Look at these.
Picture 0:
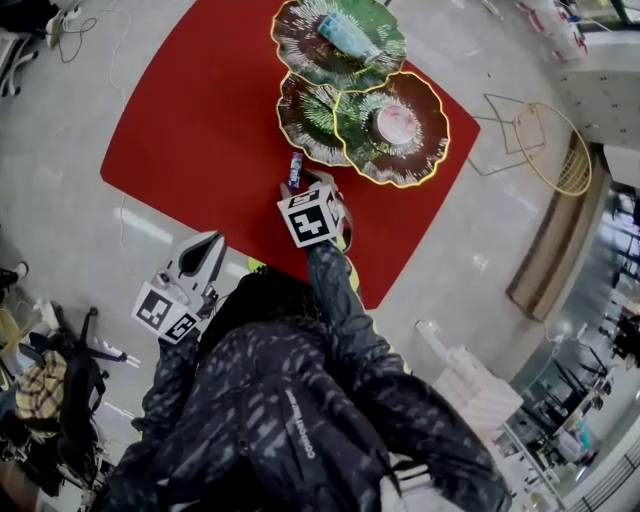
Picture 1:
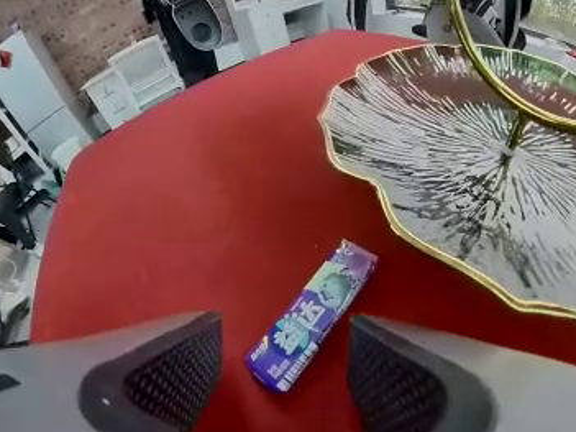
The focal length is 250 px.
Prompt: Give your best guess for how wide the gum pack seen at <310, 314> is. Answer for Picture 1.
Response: 0.021 m

